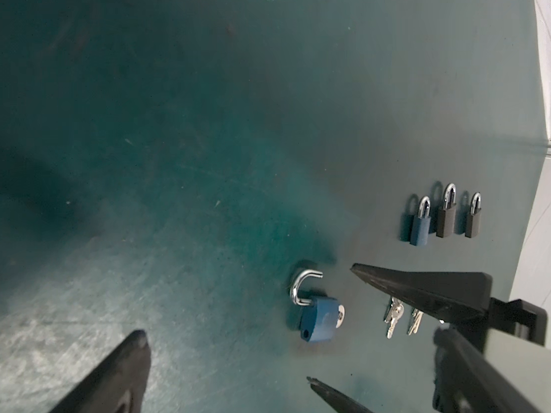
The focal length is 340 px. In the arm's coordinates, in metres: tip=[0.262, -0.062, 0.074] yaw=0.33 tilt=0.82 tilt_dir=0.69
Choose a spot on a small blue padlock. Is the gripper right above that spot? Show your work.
Small blue padlock: pixel (321, 311)
Going straight down, the gripper lands at: (171, 265)
Gap right in the image ≈ 0.088 m
Gap up in the image ≈ -0.058 m
Image right, in the arm's axes = (cos(yaw), sin(yaw)) = (cos(0.33), sin(0.33)) = (0.946, 0.324)
Image up, in the arm's axes = (-sin(yaw), cos(yaw)) = (-0.324, 0.946)
Move = gap right × image right + gap up × image up = 0.088 × (0.946, 0.324) + (-0.058) × (-0.324, 0.946) = (0.102, -0.026) m
Goal = tip + move = (0.262, -0.062) + (0.102, -0.026) = (0.364, -0.088) m
Distance to move = √(0.102² + (-0.026)²) = 0.105 m
Lined up (within 0.02 m)? 0.105 ≥ 0.02, so no
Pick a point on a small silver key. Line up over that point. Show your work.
Small silver key: pixel (394, 313)
Going straight down, the gripper lands at: (171, 265)
Gap right in the image ≈ 0.200 m
Gap up in the image ≈ -0.118 m
Image right, in the arm's axes = (cos(yaw), sin(yaw)) = (cos(0.33), sin(0.33)) = (0.946, 0.324)
Image up, in the arm's axes = (-sin(yaw), cos(yaw)) = (-0.324, 0.946)
Move = gap right × image right + gap up × image up = 0.200 × (0.946, 0.324) + (-0.118) × (-0.324, 0.946) = (0.227, -0.047) m
Goal = tip + move = (0.262, -0.062) + (0.227, -0.047) = (0.489, -0.109) m
Distance to move = √(0.227² + (-0.047)²) = 0.232 m
Lined up before moving (within 0.02 m)? 0.232 ≥ 0.02, so no
